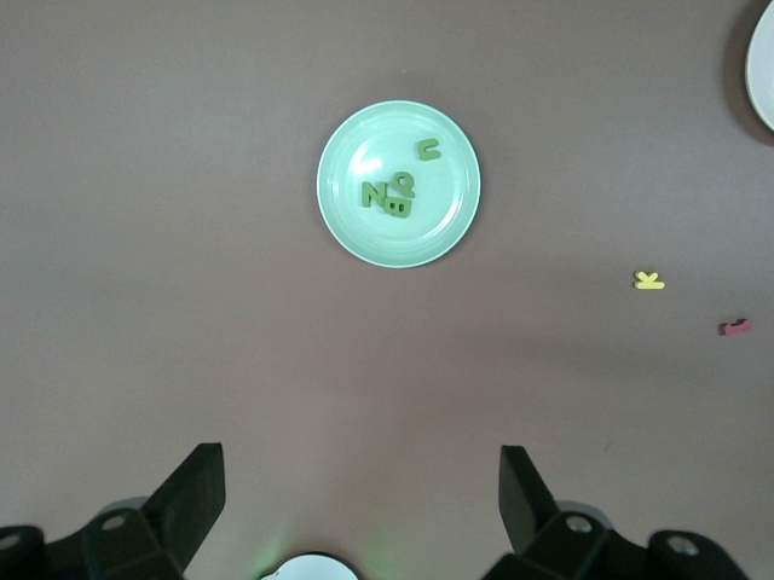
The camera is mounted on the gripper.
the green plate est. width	20 centimetres
